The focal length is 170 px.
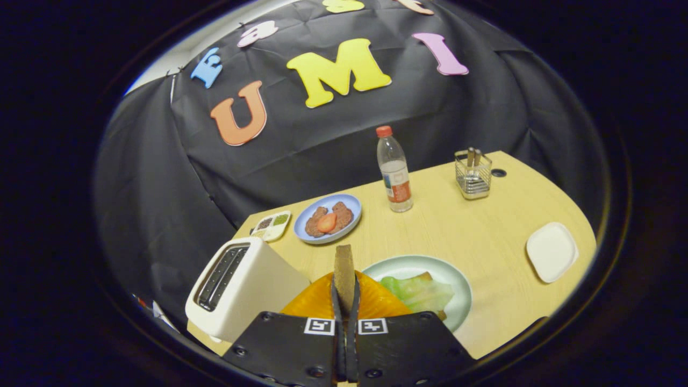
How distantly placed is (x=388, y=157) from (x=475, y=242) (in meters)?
0.273

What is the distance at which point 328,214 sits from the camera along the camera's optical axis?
47.5 centimetres

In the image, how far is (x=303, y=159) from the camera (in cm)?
70.8

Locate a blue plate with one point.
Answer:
(352, 207)

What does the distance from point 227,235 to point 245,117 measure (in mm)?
732

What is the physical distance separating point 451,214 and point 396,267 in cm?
19.7

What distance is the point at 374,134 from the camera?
636 mm

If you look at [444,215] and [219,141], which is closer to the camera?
[444,215]

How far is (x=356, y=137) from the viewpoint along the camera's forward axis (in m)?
0.648

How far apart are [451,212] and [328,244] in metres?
0.314

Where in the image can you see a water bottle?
[395, 172]

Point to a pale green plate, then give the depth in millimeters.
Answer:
(456,285), 185 millimeters

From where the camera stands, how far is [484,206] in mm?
320

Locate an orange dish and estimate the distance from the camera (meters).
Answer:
[317,301], 0.087 meters

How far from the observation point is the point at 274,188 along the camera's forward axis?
782 millimetres

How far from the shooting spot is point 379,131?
33.4cm

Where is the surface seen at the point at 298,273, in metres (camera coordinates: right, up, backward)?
(-0.090, -0.156, -0.272)

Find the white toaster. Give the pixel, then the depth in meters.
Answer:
(242,285), 0.144 meters

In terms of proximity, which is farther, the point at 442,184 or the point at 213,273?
the point at 442,184

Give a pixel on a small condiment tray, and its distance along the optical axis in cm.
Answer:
(271,225), 56.0 cm

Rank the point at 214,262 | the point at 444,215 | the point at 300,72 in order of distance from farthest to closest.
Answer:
the point at 300,72, the point at 444,215, the point at 214,262

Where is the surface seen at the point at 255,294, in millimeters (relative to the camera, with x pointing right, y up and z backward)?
(-114, -135, -153)

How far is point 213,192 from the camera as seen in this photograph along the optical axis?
0.731 metres
